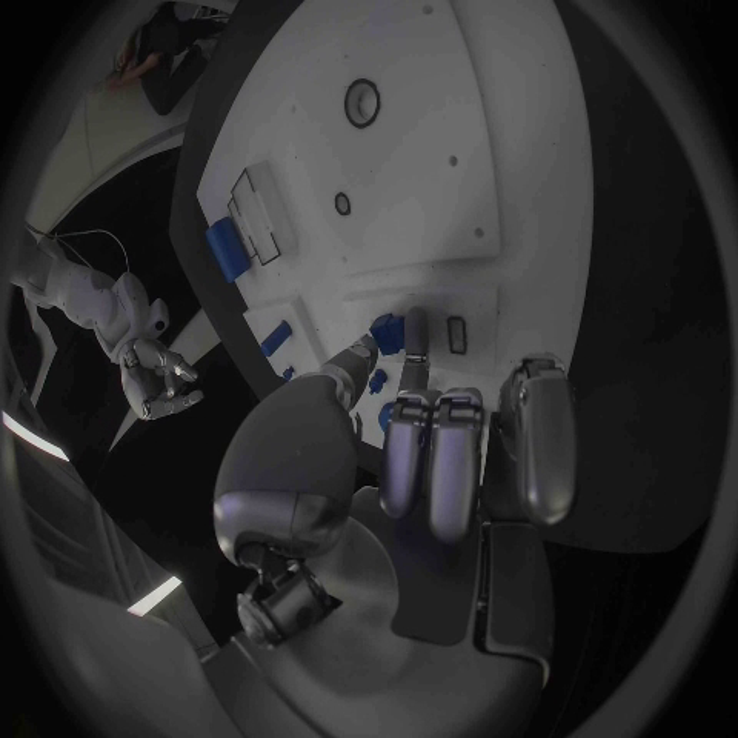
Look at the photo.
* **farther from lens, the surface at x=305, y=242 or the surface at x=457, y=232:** The surface at x=305, y=242
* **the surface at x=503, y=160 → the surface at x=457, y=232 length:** 0.04 meters
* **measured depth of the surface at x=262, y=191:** 0.13 meters
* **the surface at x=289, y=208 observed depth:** 0.15 meters
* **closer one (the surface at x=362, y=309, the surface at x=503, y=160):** The surface at x=503, y=160
